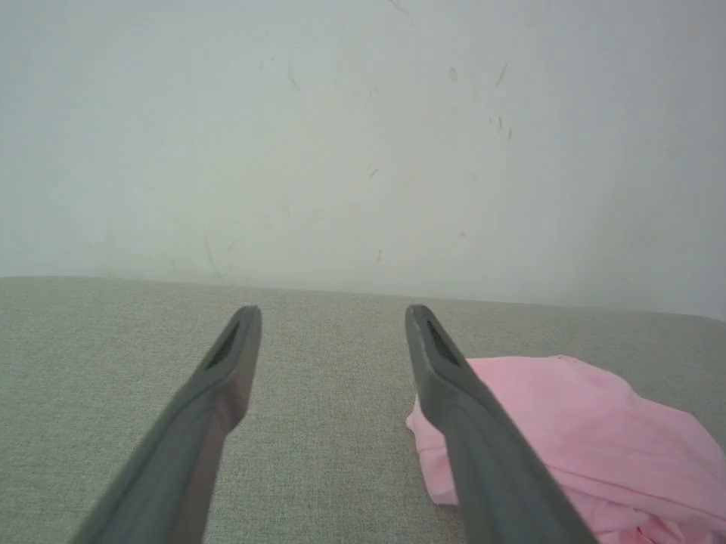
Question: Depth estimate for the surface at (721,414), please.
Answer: About 32.9cm

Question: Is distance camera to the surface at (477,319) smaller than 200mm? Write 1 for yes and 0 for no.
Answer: 0

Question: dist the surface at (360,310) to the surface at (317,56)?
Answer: About 31.5cm

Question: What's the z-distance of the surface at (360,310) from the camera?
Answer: About 41.0cm

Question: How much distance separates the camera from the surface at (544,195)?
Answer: About 56.9cm

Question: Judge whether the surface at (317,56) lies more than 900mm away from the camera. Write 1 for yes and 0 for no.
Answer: 0

